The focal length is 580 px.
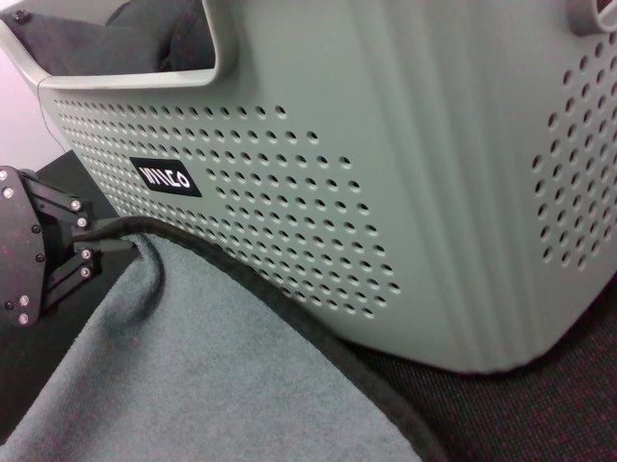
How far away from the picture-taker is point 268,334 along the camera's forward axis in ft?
0.99

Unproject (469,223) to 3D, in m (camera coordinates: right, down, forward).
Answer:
(0.047, -0.003, 0.180)

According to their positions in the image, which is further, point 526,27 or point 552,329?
point 552,329

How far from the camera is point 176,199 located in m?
0.29

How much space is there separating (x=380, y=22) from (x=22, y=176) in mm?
231

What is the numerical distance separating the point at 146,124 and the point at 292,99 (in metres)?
0.10

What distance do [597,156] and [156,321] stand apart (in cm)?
24.0

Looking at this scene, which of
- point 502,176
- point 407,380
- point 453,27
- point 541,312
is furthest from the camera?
point 407,380

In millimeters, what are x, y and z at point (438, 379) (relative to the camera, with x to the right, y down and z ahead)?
(55, 65, 260)

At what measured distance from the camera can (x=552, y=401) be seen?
23.1 centimetres

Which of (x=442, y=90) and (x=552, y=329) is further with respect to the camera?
(x=552, y=329)

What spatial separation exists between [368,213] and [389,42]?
0.06 m

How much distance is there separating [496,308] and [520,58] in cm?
8.8

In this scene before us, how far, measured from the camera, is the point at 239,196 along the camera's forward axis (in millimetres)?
248

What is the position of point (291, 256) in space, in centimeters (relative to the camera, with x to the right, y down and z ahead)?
(-1.0, 1.0, 25.3)

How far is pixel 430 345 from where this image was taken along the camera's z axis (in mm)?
233

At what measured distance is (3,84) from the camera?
28.07 inches

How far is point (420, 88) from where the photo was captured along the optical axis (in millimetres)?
153

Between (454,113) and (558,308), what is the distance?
0.10 m

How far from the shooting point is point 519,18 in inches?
5.83

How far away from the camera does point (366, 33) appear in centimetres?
14.7

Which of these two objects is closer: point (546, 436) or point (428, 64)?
point (428, 64)

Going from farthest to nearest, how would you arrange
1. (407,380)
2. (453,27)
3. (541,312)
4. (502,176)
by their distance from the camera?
(407,380) > (541,312) > (502,176) > (453,27)
